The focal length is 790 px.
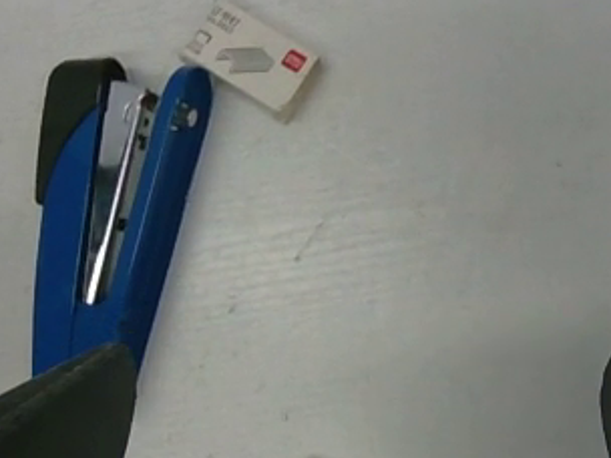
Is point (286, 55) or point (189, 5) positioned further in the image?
point (189, 5)

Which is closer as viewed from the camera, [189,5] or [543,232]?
[543,232]

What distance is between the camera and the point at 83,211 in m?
0.334

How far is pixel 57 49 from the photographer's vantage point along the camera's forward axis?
1.214 ft

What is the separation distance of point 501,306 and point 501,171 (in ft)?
0.190

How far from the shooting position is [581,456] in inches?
12.66

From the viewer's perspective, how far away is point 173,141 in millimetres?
329

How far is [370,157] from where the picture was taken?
1.132ft

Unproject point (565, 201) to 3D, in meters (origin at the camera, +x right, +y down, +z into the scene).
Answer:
(0.112, -0.012, 0.331)

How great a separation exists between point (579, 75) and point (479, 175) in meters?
0.061

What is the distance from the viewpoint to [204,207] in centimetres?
35.4

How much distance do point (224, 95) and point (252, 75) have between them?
24 millimetres

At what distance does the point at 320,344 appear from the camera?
34.2cm

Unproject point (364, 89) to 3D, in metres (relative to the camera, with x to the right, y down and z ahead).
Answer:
(0.026, -0.061, 0.348)

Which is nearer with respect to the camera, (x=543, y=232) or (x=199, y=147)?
(x=543, y=232)

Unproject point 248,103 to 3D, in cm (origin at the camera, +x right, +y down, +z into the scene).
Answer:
(-2.4, -5.5, 35.5)

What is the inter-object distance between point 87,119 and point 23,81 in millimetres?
55

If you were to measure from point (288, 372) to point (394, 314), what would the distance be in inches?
2.07

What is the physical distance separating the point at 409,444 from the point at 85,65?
0.686 ft

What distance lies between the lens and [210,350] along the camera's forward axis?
1.144ft

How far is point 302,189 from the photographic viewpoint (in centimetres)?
34.8
